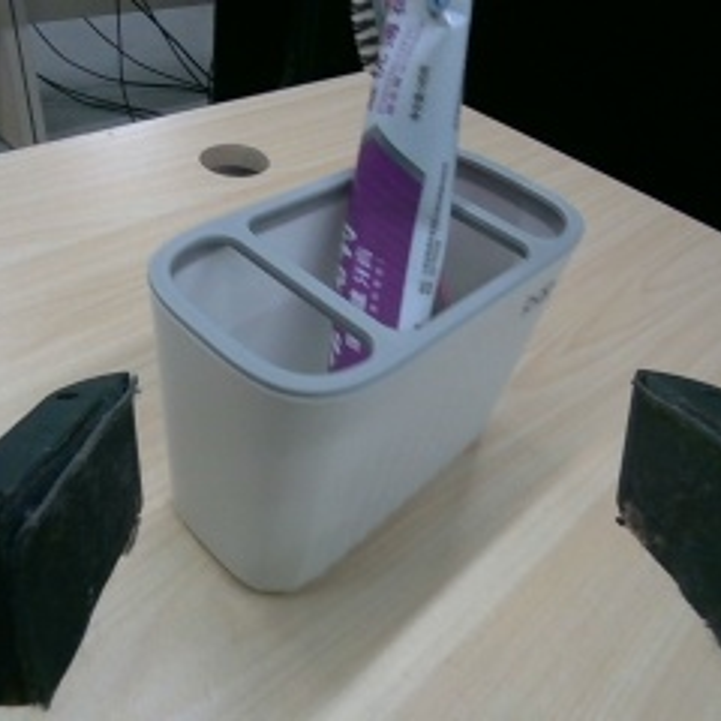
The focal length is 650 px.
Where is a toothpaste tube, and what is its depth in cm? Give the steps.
Location: (404, 178)
Opposite edges: (359, 152), (451, 167)
Size in pixels = √((451 - 359)² + (167 - 152)²) = 93 px
True size ≈ 3.1 cm
Depth = focal length · true size / size in pixels = 650 · 3.1 / 93 = 21.7 cm
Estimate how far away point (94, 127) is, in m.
1.77
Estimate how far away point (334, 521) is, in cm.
21.3
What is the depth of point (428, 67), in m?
0.20
